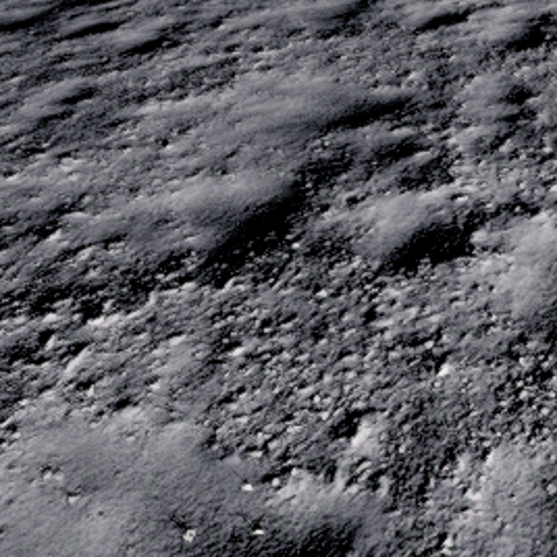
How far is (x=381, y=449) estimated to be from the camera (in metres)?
3.00

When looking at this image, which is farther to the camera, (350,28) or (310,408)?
(350,28)

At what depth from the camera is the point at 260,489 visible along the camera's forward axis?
9.62ft

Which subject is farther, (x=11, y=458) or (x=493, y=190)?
(x=493, y=190)

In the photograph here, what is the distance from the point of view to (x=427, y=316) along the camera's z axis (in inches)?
143

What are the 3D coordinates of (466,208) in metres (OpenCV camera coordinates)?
(1.27, -0.47, 4.36)

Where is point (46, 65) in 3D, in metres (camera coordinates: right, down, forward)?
(-2.48, -2.31, 7.37)

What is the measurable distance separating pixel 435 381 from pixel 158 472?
138cm

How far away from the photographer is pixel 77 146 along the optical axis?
573 centimetres

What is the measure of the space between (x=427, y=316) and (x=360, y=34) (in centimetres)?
452

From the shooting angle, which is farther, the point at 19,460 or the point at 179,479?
the point at 19,460

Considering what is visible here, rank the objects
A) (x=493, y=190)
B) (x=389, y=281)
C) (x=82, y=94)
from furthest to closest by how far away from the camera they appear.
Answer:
(x=82, y=94)
(x=493, y=190)
(x=389, y=281)

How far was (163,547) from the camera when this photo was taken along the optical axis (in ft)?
9.14

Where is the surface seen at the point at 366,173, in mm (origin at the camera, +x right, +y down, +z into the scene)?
(664, -776, 4852)

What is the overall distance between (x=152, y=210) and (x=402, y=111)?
2304 mm

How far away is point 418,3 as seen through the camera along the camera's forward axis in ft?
25.2

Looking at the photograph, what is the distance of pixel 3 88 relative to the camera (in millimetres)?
6967

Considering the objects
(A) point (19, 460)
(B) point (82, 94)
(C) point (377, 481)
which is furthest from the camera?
(B) point (82, 94)

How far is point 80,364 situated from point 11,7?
735 centimetres

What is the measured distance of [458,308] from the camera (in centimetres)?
364

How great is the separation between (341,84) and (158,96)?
174cm

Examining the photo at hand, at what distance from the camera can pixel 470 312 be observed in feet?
11.8

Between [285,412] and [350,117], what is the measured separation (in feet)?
10.4
